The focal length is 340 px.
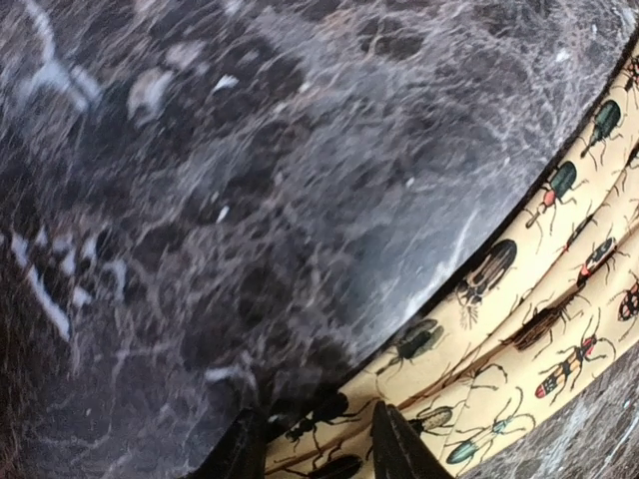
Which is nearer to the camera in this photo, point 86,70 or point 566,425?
point 86,70

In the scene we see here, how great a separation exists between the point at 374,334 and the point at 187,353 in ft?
0.18

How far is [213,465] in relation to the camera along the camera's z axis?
0.06 metres

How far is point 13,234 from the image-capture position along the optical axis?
0.08 meters

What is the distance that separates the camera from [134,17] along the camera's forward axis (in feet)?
0.26

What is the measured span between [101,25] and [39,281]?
84 millimetres

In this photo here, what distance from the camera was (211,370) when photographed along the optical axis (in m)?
0.09

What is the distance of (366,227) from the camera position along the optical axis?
9.0 cm

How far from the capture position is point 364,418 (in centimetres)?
9.2

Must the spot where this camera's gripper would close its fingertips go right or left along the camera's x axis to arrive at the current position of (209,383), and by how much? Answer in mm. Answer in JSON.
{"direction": "left", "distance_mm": 33}

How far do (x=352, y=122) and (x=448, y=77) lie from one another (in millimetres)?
33

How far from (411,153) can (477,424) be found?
0.274ft

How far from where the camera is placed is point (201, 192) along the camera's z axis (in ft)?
0.28

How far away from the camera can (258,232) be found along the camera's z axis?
88 mm

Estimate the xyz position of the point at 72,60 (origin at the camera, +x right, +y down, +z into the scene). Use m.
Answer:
(-0.075, -0.057, 0.079)

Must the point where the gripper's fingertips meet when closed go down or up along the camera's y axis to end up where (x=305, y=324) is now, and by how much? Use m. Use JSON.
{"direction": "up", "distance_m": 0.031}

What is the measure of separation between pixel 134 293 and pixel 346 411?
7.1 cm

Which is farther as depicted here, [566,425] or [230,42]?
[566,425]

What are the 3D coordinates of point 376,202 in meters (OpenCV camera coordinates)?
(0.017, -0.010, 0.089)

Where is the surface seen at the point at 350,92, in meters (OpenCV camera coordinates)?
(0.011, -0.040, 0.085)

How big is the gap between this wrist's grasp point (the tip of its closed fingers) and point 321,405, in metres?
0.006

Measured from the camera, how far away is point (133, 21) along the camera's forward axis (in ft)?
0.26

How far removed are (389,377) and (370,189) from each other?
53 mm

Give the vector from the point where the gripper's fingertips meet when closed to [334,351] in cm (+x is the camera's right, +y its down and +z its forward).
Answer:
(0.4, -2.3, 0.1)
